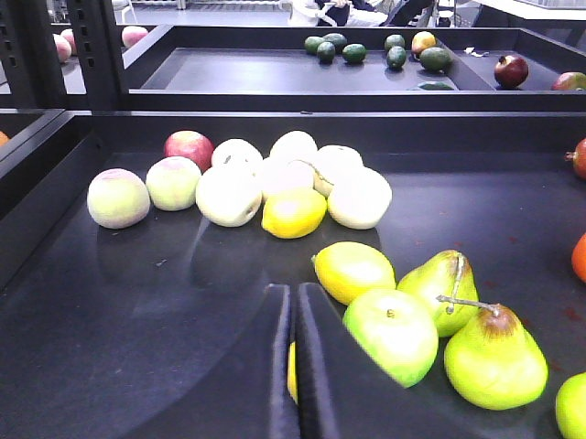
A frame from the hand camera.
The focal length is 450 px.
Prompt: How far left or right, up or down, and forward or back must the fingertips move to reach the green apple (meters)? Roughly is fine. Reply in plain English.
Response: Roughly 0.08 meters right, 0.15 meters down and 0.20 meters forward.

